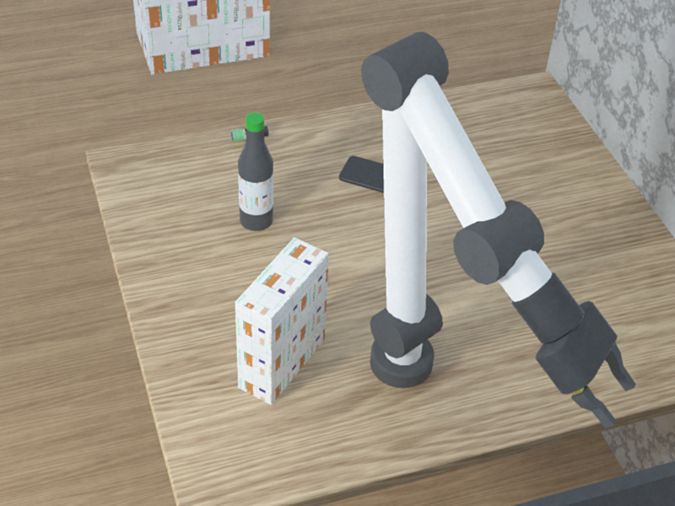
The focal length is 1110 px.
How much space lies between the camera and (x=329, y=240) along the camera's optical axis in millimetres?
1959

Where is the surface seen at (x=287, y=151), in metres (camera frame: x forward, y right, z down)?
(2.124, -0.096, -0.194)

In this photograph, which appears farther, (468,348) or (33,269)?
(33,269)

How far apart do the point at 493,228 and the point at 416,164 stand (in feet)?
0.630

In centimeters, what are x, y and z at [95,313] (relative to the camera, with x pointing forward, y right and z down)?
(262.2, -57.1, 14.2)

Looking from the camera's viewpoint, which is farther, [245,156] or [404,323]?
[245,156]

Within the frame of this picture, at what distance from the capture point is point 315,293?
1.673 m

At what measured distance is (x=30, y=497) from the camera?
2269mm

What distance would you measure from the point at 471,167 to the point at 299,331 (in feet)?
1.488

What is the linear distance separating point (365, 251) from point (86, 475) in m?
0.823

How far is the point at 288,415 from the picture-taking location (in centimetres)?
169.2

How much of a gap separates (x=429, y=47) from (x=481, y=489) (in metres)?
1.213

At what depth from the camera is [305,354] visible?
1745 mm

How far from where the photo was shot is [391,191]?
151.0cm

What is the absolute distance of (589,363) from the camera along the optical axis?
52.71 inches

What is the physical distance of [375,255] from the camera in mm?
1937
